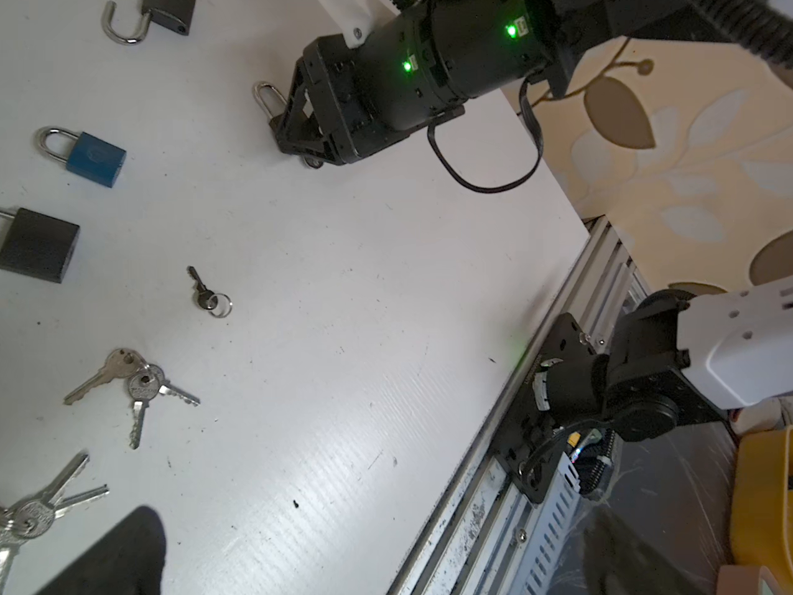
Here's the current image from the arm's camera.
I need the image direction: is the key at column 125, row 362 up or down from the black padlock at column 166, row 7 in this shot?
Down.
To bring the black padlock at column 166, row 7 into line with the stationary gripper, toward which side of the picture should it be moved?
Right.
Left or right: which lateral move takes the gripper away from the blue padlock at column 96, row 160?
Right.
